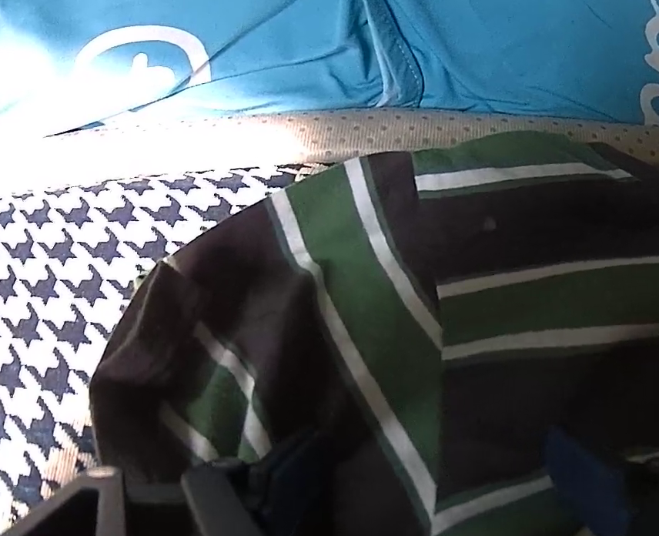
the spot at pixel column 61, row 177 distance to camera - 27.9 centimeters
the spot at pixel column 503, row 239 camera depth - 20.5 centimeters
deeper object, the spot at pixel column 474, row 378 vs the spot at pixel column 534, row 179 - The spot at pixel column 534, row 179
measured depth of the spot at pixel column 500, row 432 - 15.8 centimeters
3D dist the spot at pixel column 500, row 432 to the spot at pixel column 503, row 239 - 7.7 centimeters
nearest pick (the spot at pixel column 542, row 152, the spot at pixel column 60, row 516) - The spot at pixel column 60, row 516
